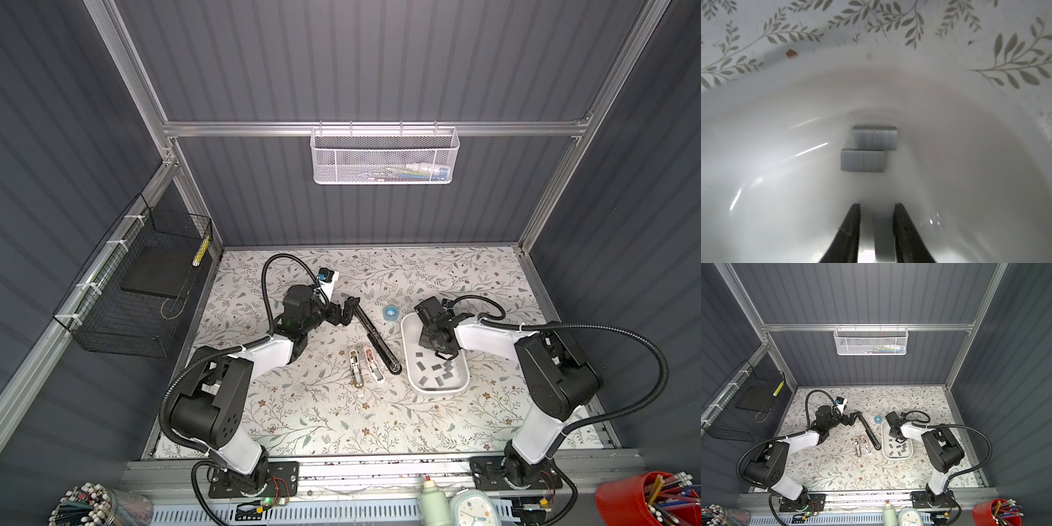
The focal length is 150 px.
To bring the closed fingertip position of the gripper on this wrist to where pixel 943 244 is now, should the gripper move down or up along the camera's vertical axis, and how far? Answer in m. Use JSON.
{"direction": "down", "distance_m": 0.020}

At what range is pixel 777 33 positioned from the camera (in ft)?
0.32

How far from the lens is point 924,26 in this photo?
0.312ft

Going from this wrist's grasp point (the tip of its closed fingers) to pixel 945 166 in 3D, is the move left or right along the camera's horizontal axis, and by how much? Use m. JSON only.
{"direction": "right", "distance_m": 0.045}

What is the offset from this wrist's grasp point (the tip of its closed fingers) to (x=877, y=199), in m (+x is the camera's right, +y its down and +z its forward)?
(0.001, -0.007, 0.001)

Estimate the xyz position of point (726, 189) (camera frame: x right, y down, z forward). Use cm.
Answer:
(-10.2, 3.7, 10.2)

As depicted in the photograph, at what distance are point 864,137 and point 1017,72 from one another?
106 millimetres

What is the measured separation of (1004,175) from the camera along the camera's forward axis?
9.4cm

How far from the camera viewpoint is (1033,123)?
94 millimetres

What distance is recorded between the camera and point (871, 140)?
0.300ft

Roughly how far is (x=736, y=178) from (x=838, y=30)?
0.12m

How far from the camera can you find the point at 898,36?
0.314 ft

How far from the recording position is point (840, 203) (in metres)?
0.10

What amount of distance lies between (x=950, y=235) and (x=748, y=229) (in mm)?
134

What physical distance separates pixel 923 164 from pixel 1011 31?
0.321 feet

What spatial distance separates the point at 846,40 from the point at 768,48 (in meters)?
0.05

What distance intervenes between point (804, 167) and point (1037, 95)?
15.7 cm

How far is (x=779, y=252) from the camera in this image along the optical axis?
10.1cm

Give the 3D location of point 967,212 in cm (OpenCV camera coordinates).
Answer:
(5.8, 4.8, 9.5)

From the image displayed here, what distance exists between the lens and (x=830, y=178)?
97mm

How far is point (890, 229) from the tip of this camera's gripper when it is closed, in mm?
15

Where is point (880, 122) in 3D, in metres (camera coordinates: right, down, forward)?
(0.003, -0.006, 0.095)
